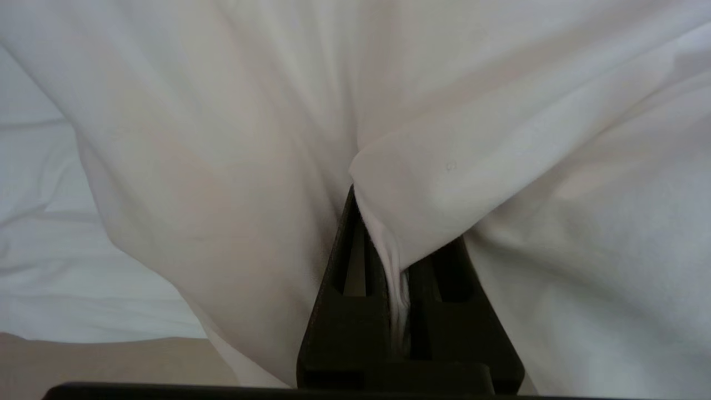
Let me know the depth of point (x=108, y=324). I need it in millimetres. Roughly 259mm from the viewpoint.
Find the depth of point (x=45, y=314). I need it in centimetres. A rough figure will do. Maybe 26cm.
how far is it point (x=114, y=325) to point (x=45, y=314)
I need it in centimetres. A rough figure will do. Best guess: 5cm.
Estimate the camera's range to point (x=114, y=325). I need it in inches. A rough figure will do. Point (x=114, y=325) sits about 10in away.
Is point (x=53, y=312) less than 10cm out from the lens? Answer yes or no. No.
